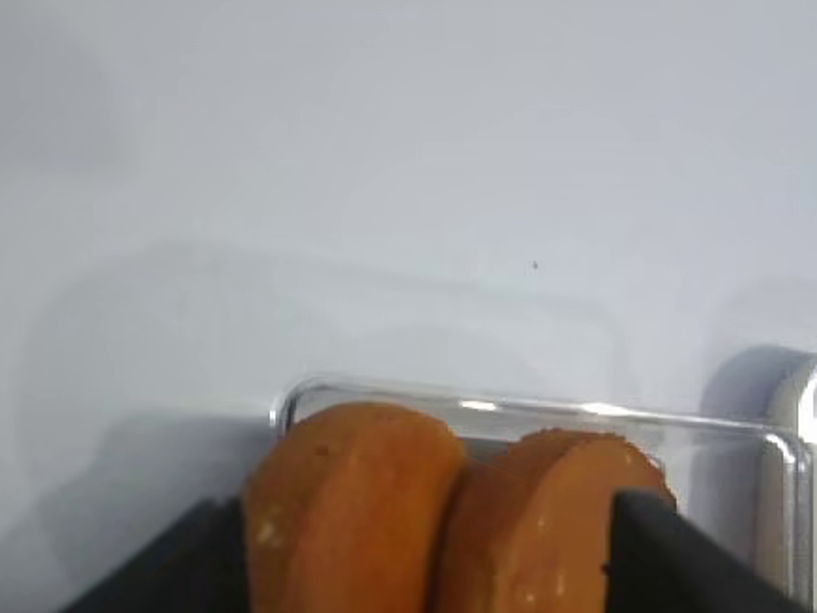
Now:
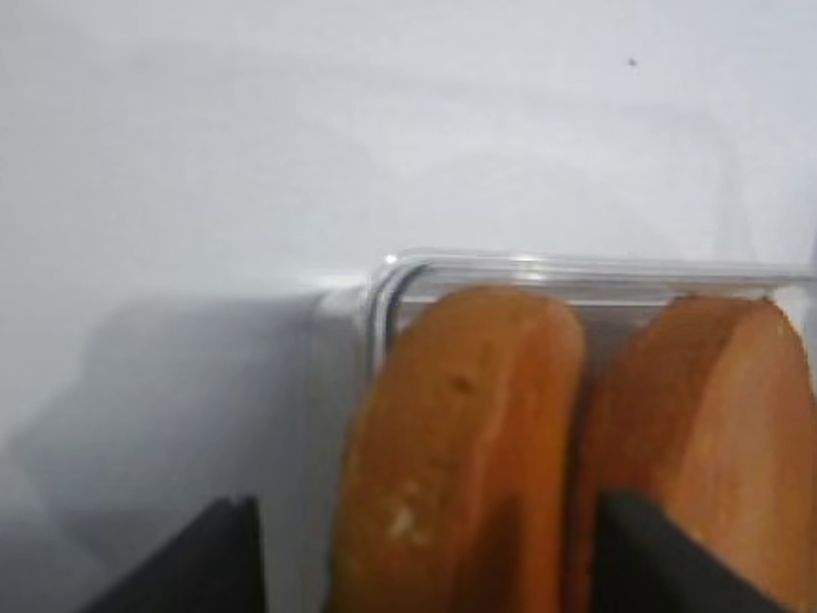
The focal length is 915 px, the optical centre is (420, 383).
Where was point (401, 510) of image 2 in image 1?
[267, 524]
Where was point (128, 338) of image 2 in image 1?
[131, 438]
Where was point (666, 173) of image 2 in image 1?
[565, 344]
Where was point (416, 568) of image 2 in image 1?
[271, 562]
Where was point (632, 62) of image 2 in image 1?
[536, 263]
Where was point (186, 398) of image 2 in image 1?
[169, 485]
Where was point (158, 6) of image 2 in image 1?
[178, 214]
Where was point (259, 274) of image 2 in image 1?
[233, 399]
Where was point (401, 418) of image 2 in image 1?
[280, 470]
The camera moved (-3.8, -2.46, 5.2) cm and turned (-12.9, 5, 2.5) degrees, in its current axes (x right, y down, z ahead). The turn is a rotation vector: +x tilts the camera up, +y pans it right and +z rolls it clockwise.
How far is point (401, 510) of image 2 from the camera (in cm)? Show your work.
In image 1: (267, 524)
Lens distortion: small
Without the rotation = (267, 524) rotated by (12.9, -5, -2.5) degrees = (187, 326)
Parallax in x = 187 - 401 = -214 px
Pixels from centre = 187 - 420 = -233 px
Depth = (focal length * move right - pixels from centre * move ahead) / parallax = (915 * (-3.8) - (-233) * 5.2) / (-214) = (-3477 - (-1211.6)) / (-214) = -2265.4 / (-214) = 10.6 cm
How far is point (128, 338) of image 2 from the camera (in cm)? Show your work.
In image 1: (131, 438)
Lens distortion: small
Without the rotation = (131, 438) rotated by (12.9, -5, -2.5) degrees = (35, 244)
Parallax in y = 244 - 338 = -94 px
Pixels from centre = 244 - 383 = -139 px
Depth = (focal length * move down - pixels from centre * move ahead) / parallax = (915 * (-2.46) - (-139) * 5.2) / (-94) = (-2250.9 - (-722.8)) / (-94) = -1528.1 / (-94) = 16.3 cm
